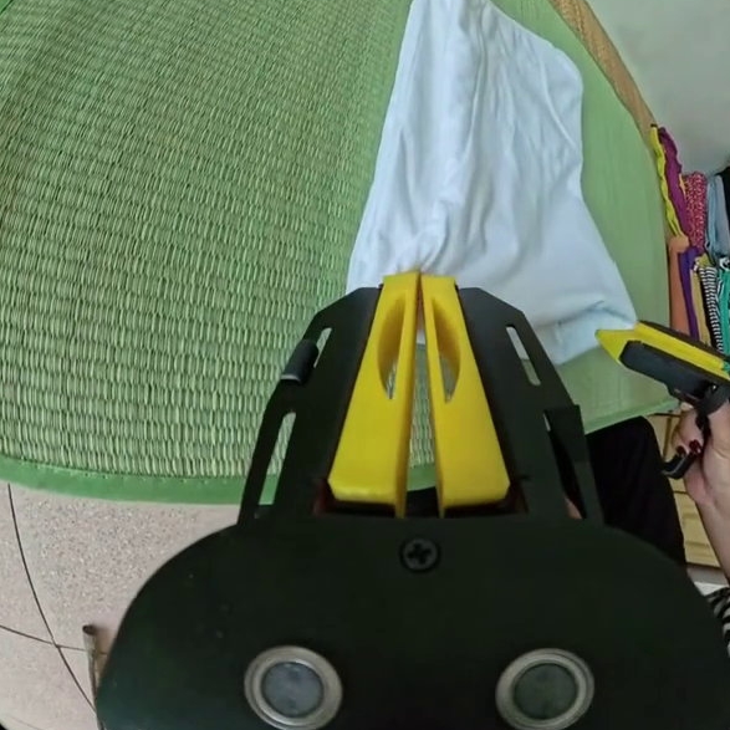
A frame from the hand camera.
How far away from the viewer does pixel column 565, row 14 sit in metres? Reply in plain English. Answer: As far as I can tell, pixel column 565, row 14 is 0.483 meters from the camera.
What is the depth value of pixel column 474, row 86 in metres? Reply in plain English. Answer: The range from the camera to pixel column 474, row 86 is 0.281 meters.
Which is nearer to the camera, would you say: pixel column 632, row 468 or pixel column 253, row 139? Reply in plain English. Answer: Of pixel column 253, row 139 and pixel column 632, row 468, the one nearer the lens is pixel column 253, row 139.
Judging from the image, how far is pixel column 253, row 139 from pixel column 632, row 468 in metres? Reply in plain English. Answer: Pixel column 632, row 468 lies at a distance from pixel column 253, row 139 of about 0.863 meters.
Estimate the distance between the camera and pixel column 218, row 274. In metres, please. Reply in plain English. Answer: Looking through the camera, pixel column 218, row 274 is about 0.206 meters away.
